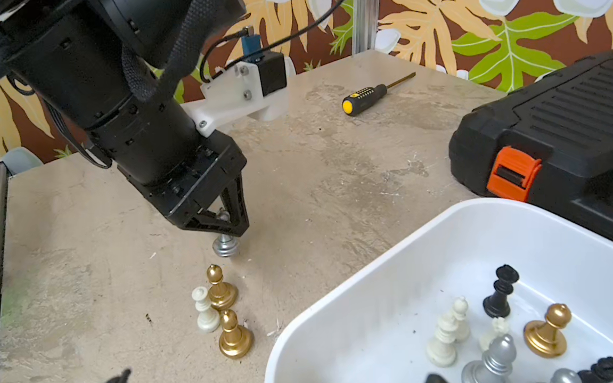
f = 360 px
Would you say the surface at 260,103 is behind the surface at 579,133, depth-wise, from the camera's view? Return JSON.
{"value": false}

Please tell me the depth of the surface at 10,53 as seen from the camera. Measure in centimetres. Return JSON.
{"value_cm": 16.7}

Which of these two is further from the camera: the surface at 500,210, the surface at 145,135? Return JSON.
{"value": "surface at 500,210"}

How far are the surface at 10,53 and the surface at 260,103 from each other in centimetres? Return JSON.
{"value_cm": 16.0}

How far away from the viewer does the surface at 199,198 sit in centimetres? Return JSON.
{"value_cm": 22.9}

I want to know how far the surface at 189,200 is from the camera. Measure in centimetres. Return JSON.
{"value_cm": 22.4}

